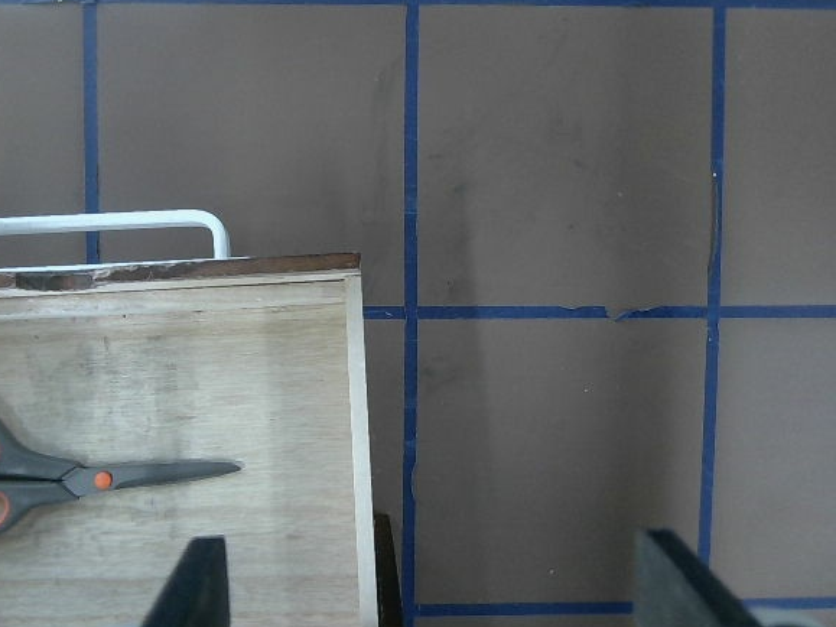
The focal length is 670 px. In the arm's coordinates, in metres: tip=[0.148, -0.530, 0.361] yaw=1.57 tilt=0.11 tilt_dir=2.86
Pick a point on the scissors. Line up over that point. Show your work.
Scissors: pixel (3, 480)
Where the gripper would land: (383, 377)
Gap right in the picture ≈ -0.228 m
Gap up in the picture ≈ -0.042 m
Picture right, in the arm's axes = (cos(yaw), sin(yaw)) = (cos(1.57), sin(1.57)) = (0.001, 1.000)
Picture up, in the arm's axes = (-sin(yaw), cos(yaw)) = (-1.000, 0.001)
Move = gap right × picture right + gap up × picture up = -0.228 × (0.001, 1.000) + (-0.042) × (-1.000, 0.001) = (0.042, -0.228) m
New position = tip + move = (0.148, -0.530) + (0.042, -0.228) = (0.190, -0.758) m
Length of the move = √(0.042² + (-0.228)²) = 0.232 m
Lined up to begin with (within 0.02 m)? 0.232 ≥ 0.02, so no
